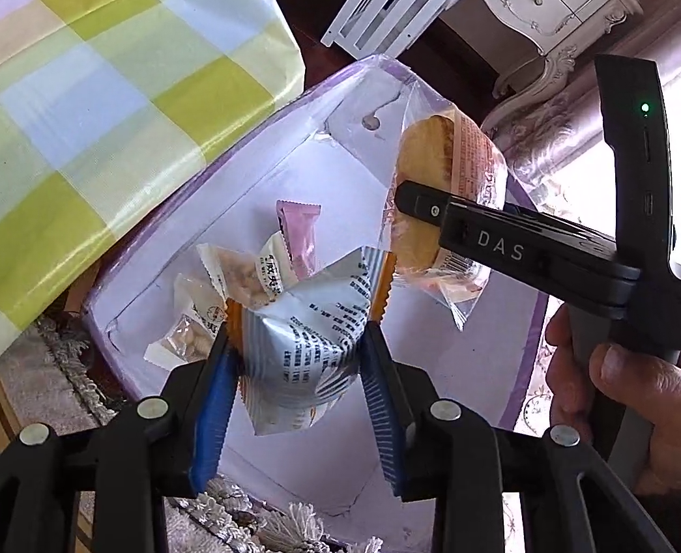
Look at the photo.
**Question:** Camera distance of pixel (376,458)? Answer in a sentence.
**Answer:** That's 31.4cm.

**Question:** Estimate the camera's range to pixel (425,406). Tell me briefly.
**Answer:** 8.5cm from the camera.

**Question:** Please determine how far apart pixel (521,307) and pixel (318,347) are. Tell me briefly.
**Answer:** Close to 28.5cm.

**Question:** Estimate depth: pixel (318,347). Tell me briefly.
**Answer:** Roughly 10.6cm from the viewpoint.

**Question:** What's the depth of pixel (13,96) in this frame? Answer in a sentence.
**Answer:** I'd estimate 12.3cm.

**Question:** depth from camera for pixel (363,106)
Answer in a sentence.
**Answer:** That's 34.7cm.

